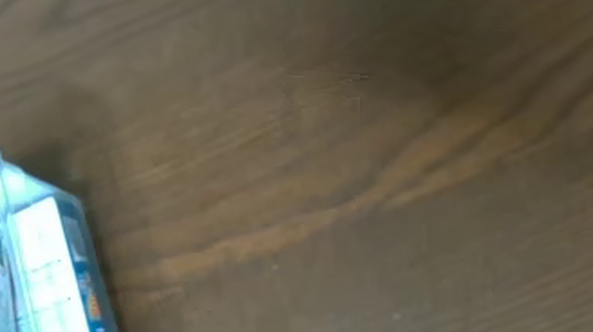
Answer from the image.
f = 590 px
pixel x=259, y=136 camera depth (centimetres) = 39.4
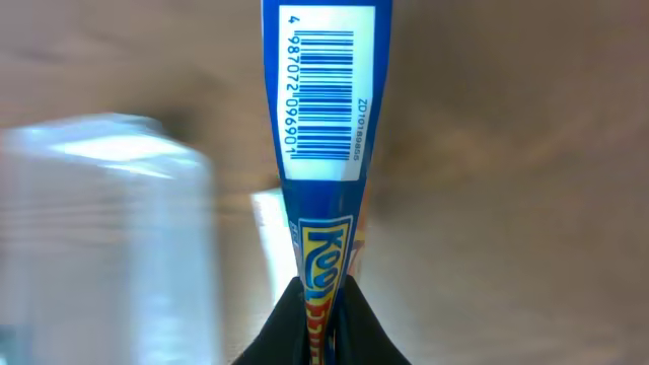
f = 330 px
pixel x=617, y=68 camera depth (centimetres) = 29.3
